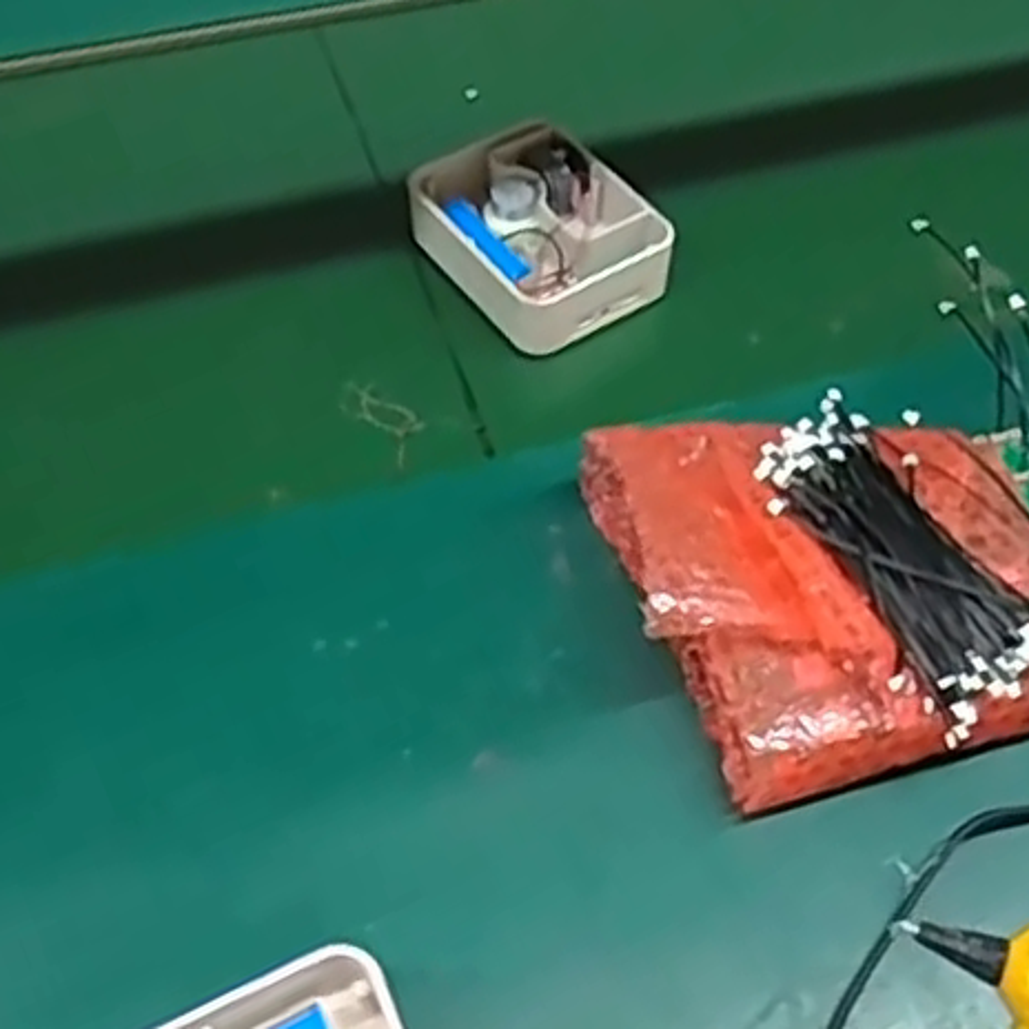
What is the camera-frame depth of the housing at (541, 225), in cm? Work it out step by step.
Edge pixels: (463, 147), (625, 318)
Physical span across the line of sight ≈ 13.0 cm
Span in the image = √((625 − 463)² + (318 − 147)²) = 236 px
Focal length ≈ 1270 px
Distance = focal length × physical span ÷ span in the image = 1270 × 13.0 ÷ 236 = 70.0 cm
